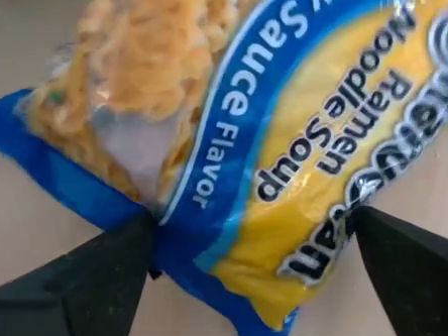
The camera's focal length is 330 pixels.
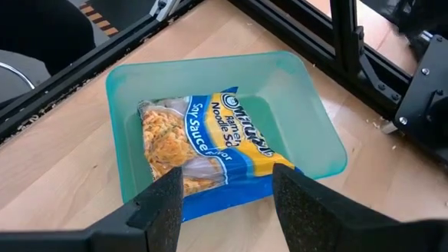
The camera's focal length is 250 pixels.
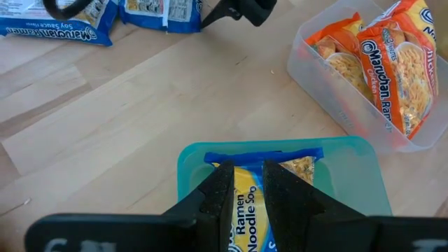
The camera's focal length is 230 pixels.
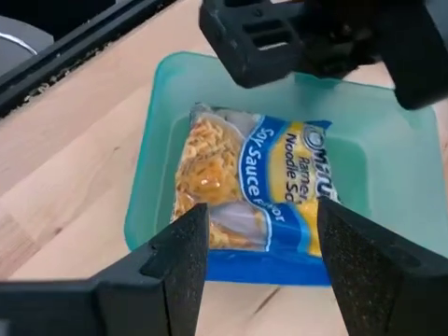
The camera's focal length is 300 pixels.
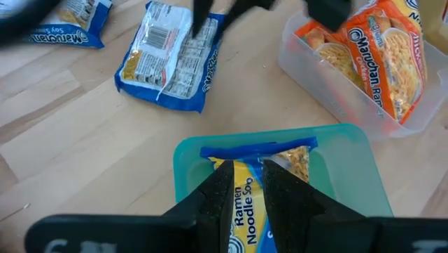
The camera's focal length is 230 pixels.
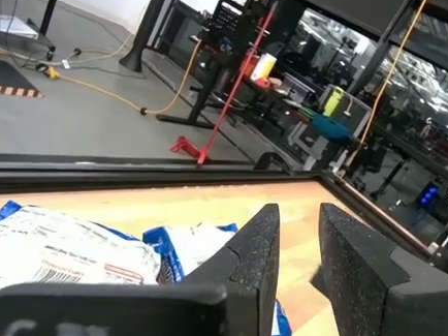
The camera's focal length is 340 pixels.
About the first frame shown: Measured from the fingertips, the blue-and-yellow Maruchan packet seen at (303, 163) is 0.032 meters away.
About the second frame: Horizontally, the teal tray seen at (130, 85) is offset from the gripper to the left.
